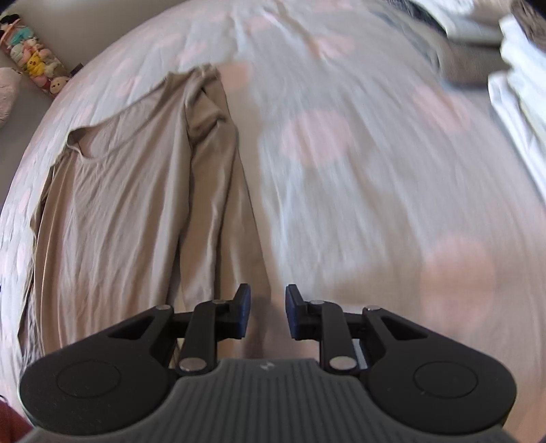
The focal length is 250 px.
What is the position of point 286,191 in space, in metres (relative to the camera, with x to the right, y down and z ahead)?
(0.015, -0.032, 0.216)

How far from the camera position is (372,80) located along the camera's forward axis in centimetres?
24.2

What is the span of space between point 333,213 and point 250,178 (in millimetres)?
85

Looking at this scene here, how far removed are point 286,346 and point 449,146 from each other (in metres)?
0.23

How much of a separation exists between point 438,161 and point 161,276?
27.4cm

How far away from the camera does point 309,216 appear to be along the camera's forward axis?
0.20 metres

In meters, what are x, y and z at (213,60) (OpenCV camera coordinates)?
(-0.093, -0.281, 0.350)

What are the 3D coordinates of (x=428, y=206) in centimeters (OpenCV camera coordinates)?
(12.7, -1.8, 17.5)

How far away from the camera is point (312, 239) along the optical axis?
0.19 m

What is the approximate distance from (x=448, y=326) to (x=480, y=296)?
0.04 m

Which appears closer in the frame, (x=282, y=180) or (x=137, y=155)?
(x=282, y=180)

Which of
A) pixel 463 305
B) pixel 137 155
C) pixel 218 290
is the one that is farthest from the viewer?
pixel 137 155

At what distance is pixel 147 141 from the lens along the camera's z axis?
308mm

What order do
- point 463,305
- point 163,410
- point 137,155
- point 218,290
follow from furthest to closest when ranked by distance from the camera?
point 137,155 → point 218,290 → point 463,305 → point 163,410

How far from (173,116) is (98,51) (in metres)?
2.02

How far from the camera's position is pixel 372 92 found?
0.23 m

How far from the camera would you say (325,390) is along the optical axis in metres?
0.05

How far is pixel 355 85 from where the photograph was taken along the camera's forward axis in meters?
0.24

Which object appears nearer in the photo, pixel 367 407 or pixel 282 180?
pixel 367 407

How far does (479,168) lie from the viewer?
0.561ft

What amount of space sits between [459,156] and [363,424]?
240mm

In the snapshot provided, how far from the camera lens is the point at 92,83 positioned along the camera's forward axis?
0.55 metres
